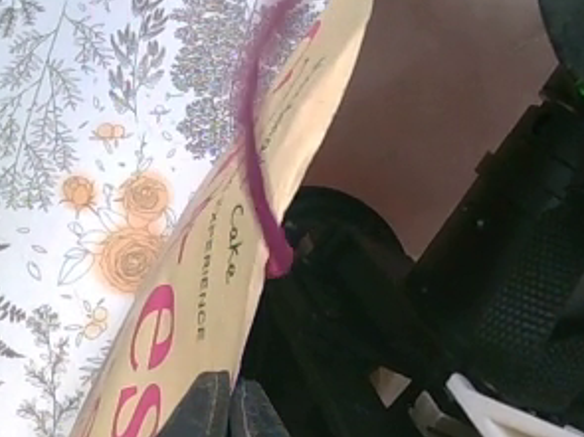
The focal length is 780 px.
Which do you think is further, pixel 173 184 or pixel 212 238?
pixel 173 184

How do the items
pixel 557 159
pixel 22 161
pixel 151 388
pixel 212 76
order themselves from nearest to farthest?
pixel 151 388
pixel 557 159
pixel 22 161
pixel 212 76

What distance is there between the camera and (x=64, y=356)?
40.9 cm

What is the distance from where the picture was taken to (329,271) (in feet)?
0.740

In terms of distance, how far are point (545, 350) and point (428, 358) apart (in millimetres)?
27

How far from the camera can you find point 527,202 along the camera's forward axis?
0.613 feet

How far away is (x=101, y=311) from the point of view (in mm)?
423

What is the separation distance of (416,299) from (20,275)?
0.292m

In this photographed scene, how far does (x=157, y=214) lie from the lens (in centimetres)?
45.6

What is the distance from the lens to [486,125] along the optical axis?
0.300 m

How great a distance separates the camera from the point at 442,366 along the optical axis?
182 mm

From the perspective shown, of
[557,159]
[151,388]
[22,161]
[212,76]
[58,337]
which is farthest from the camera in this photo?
[212,76]

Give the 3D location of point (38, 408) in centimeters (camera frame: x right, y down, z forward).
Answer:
(-13.4, 10.0, 39.4)

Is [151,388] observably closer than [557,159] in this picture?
Yes

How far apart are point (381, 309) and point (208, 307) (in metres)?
0.063

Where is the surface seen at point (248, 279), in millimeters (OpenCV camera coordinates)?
(-8, 12, 147)

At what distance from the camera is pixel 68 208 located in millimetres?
449

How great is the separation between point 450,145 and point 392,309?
0.124 m

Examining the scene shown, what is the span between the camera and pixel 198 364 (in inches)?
5.89

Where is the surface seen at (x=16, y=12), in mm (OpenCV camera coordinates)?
(-179, -133, 508)

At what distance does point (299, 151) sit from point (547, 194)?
0.062 meters

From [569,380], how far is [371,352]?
49mm

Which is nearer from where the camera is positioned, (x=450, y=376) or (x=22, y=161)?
(x=450, y=376)
